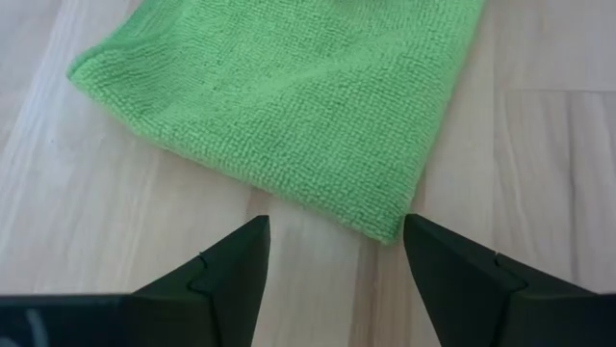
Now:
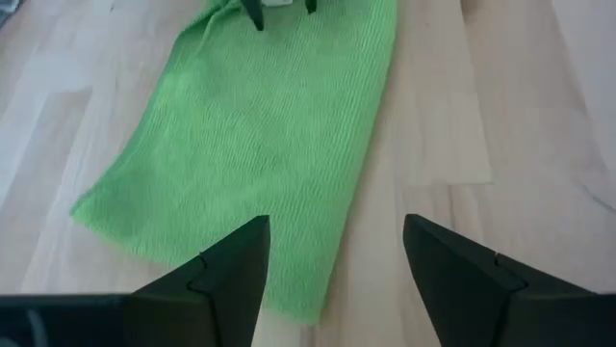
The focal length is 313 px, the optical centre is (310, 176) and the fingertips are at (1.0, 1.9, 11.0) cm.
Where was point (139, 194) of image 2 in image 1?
[158, 61]
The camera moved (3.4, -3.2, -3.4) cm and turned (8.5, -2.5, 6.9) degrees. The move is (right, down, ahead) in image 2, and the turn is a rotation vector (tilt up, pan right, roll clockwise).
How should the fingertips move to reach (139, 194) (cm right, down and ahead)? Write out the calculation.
Match in image 1: (158, 61)
Lens distortion: small
Without the rotation = (158, 61) rotated by (-8.5, 2.5, -6.9) degrees = (171, 130)
Parallax in y = 130 - 194 = -64 px
Pixels from centre = 130 - 176 = -46 px
Depth = (focal length × move down - pixels from centre × move ahead) / parallax = (313 × (-3.2) - (-46) × (-3.4)) / (-64) = (-1001.6 - 156.4) / (-64) = -1158 / (-64) = 18.1 cm
Right of the camera = (x - centre x) × depth / focal length = (139 - 310) × 18.1 / 313 = -9.9 cm
Down from the camera = (y - centre y) × depth / focal length = (194 - 176) × 18.1 / 313 = 1.0 cm
From the fingertips = (right, down, depth) - fingertips = (-9.9, 1.0, 18.1) - (1.0, 1.9, 11.0) = (-10.9, -0.9, 7.1) cm
Between the fingers? no
